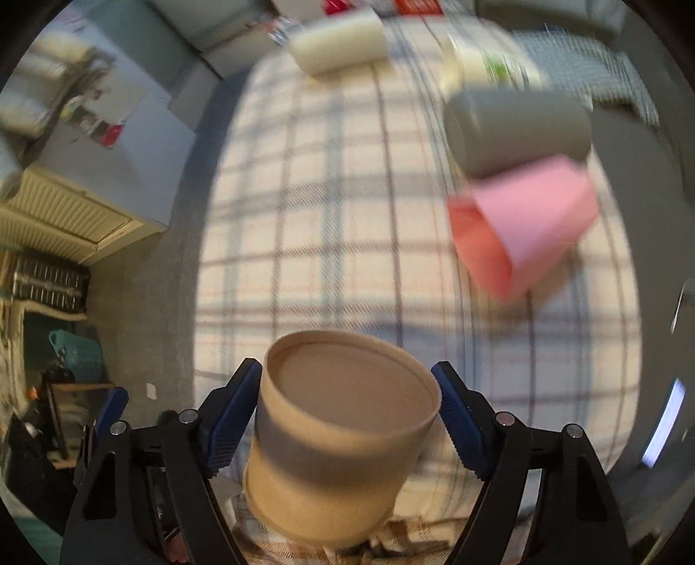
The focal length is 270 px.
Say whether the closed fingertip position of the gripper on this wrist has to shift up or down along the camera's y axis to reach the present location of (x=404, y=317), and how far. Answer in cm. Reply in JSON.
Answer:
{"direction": "up", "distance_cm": 2.0}

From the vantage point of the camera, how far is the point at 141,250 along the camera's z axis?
1.062m

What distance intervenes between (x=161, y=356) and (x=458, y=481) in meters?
1.144

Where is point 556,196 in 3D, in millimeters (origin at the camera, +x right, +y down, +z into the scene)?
(111, -51, 104)

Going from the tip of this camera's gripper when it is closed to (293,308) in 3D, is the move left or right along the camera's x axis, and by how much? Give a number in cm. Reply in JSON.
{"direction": "left", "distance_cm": 4.1}

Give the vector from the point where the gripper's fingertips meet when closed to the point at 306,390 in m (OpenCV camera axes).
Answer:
(-0.017, 0.002, -0.031)

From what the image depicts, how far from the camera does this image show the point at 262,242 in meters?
0.212

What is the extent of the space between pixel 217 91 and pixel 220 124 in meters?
0.474

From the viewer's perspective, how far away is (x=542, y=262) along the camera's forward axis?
0.112 meters

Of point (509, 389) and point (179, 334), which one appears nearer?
point (509, 389)

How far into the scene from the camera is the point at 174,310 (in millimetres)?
902

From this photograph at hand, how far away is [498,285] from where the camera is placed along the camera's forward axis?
0.146 meters

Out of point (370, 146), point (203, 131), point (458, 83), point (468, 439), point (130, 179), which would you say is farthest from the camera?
point (203, 131)

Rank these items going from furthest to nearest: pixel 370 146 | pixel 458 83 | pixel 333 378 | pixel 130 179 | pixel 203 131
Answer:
1. pixel 203 131
2. pixel 130 179
3. pixel 370 146
4. pixel 458 83
5. pixel 333 378

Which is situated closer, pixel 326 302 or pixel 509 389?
pixel 509 389

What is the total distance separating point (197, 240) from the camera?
3.039 feet

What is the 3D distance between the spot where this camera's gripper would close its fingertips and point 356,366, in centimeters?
2.0

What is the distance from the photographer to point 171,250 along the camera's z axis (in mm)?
970

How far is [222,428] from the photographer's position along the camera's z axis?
69 millimetres

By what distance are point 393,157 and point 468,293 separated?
12.2cm

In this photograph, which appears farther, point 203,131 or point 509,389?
point 203,131

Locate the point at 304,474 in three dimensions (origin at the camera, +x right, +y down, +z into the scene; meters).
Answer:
(-0.015, 0.062, 0.074)

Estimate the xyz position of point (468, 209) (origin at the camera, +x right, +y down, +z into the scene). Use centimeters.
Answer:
(7.0, -4.8, 13.8)

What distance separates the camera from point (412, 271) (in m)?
0.176

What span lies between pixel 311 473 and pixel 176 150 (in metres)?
1.485

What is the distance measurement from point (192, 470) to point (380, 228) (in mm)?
178

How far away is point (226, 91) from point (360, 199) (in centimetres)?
168.3
